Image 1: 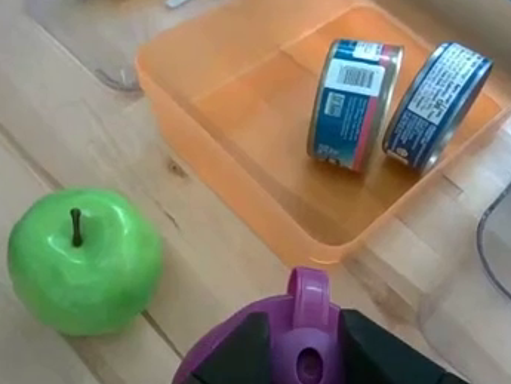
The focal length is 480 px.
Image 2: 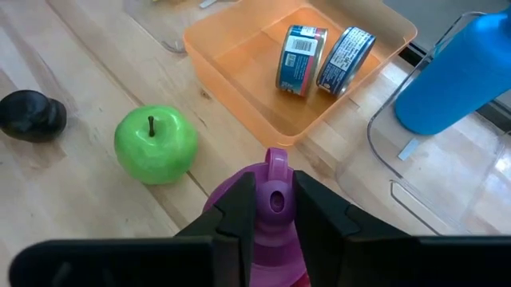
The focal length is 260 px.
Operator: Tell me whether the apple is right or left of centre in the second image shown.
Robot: Left.
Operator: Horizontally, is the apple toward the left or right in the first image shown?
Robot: Left.
